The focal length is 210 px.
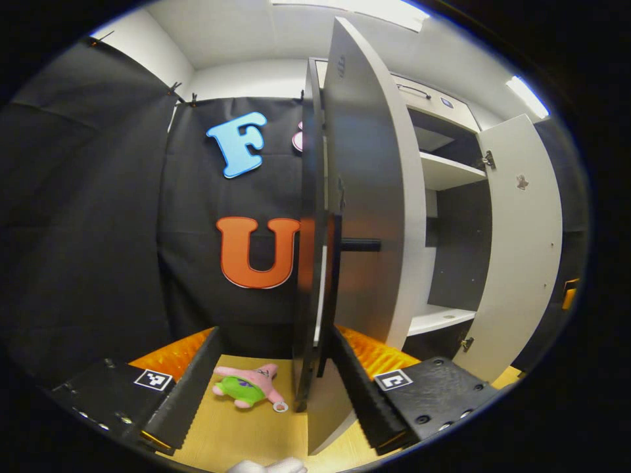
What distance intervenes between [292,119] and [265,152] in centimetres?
22.6

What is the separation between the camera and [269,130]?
0.751 m

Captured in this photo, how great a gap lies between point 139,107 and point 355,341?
38.34 inches

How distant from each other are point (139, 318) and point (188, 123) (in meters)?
0.951

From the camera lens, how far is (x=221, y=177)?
712mm

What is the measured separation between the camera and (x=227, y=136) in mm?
710

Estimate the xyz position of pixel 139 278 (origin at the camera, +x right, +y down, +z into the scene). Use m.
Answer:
(-0.623, 0.173, 0.548)

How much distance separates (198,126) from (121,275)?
75.0cm

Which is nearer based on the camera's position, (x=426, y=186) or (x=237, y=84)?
(x=426, y=186)

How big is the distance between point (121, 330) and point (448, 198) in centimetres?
122.2

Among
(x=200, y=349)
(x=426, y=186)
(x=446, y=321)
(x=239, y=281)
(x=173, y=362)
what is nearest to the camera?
(x=173, y=362)

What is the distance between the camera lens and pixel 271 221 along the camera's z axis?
756 mm

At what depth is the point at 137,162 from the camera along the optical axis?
510 millimetres

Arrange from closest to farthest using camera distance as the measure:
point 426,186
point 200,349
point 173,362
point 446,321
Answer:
point 173,362 < point 200,349 < point 446,321 < point 426,186

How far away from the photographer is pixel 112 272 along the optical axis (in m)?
0.428

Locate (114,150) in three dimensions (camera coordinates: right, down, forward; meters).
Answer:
(-0.637, -0.337, 0.394)

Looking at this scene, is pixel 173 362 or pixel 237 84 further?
pixel 237 84

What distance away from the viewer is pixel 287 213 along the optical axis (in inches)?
30.33

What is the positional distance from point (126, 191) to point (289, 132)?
2.235 feet

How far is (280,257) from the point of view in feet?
2.505

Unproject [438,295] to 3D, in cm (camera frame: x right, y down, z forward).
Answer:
(42.2, 21.8, 59.9)

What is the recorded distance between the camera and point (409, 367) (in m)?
0.069

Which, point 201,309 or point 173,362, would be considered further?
point 201,309
